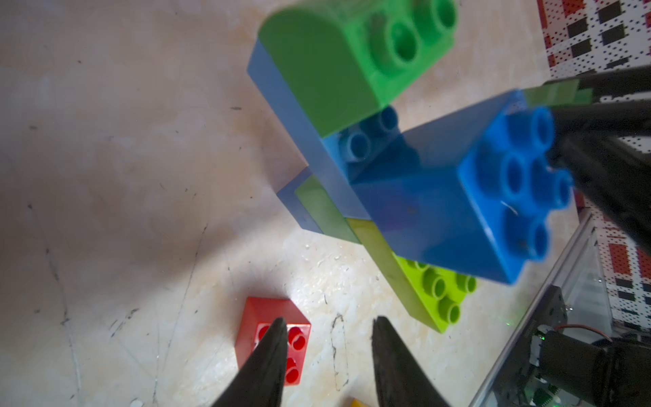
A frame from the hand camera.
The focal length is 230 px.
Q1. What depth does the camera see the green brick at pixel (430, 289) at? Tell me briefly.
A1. 9.1 centimeters, roughly.

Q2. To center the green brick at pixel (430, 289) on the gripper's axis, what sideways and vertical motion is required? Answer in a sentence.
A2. Shift 4.0 centimeters right and 1.8 centimeters up.

